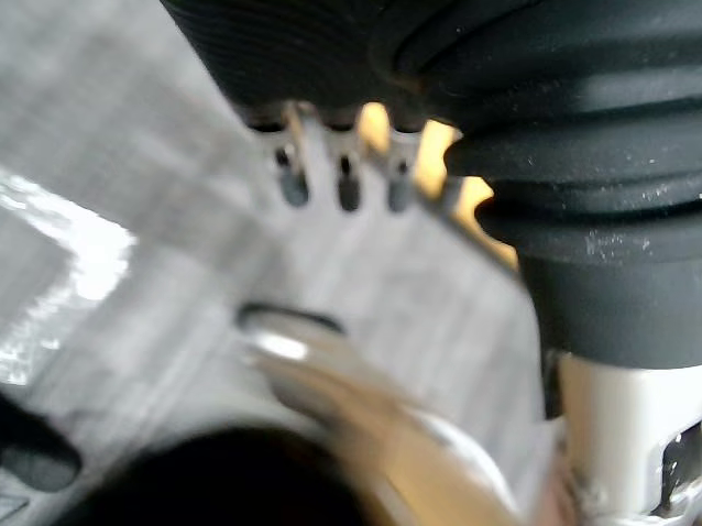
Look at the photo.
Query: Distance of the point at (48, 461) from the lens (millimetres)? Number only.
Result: 494
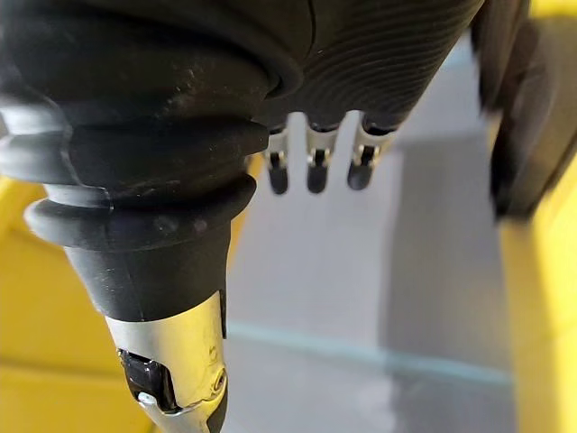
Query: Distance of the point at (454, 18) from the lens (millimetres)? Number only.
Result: 68
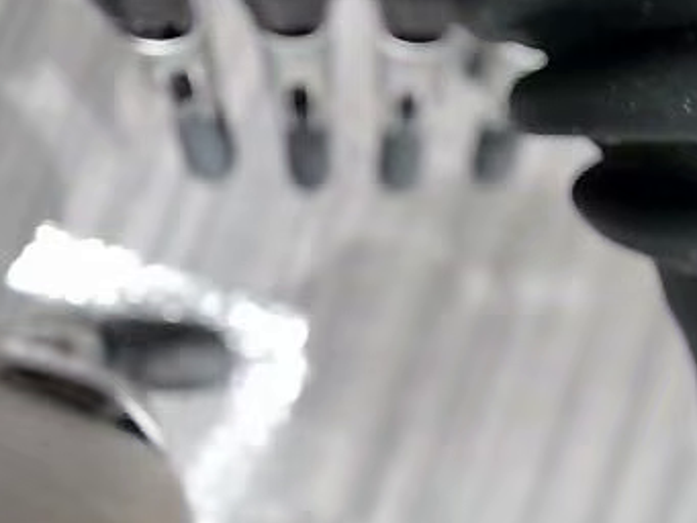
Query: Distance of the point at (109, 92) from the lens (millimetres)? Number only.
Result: 575
